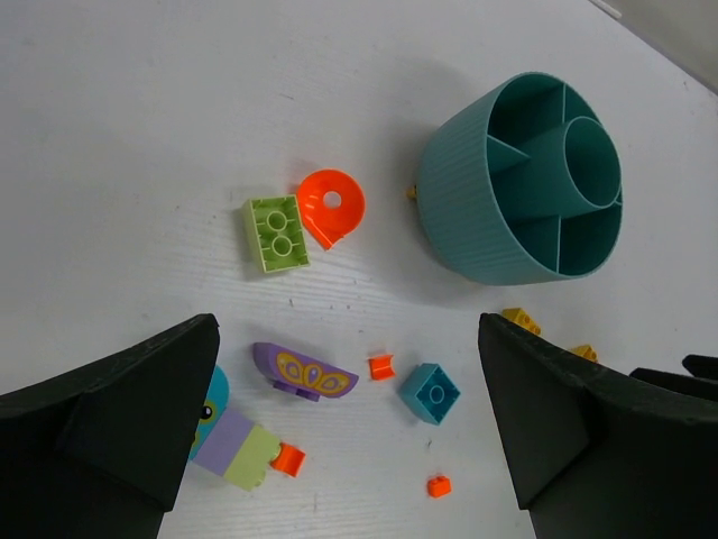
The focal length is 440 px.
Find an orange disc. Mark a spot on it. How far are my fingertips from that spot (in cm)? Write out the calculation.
Where the fingertips would meet: pixel (344, 323), depth ≈ 14.9 cm
Orange disc: pixel (330, 197), depth ≈ 31.0 cm
Forward = object depth - fingertip depth = 31.0 - 14.9 = 16.1 cm
Right of the fingertips ≈ -1.7 cm
Down from the fingertips ≈ -7.2 cm
Total distance = √(forward² + right² + down²) = √(16.1² + (-1.7)² + (-7.2)²) = 17.7 cm
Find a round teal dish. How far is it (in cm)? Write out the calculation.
Position in the image: (519, 199)
Opposite edges: (417, 190), (620, 168)
Apparent size = √((620 - 417)² + (190 - 168)²) = 204 px
True size ≈ 14.1 cm
Depth = focal length × true size / apparent size = 440 × 14.1 / 204 = 30.4 cm
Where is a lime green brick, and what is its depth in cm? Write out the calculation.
Position in the image: (273, 221)
Opposite edges: (268, 199), (282, 269)
Apparent size = √((282 - 268)² + (269 - 199)²) = 71 px
True size ≈ 4.5 cm
Depth = focal length × true size / apparent size = 440 × 4.5 / 71 = 27.9 cm
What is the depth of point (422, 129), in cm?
37.4
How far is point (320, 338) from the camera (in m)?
0.305
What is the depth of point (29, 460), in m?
0.068
